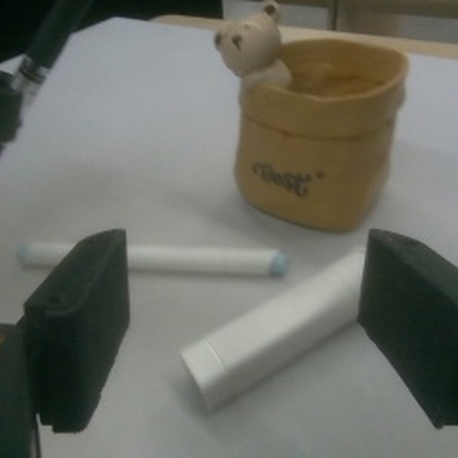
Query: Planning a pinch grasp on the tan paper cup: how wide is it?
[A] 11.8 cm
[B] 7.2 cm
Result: B
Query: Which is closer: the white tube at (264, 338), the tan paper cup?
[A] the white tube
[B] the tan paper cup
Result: A
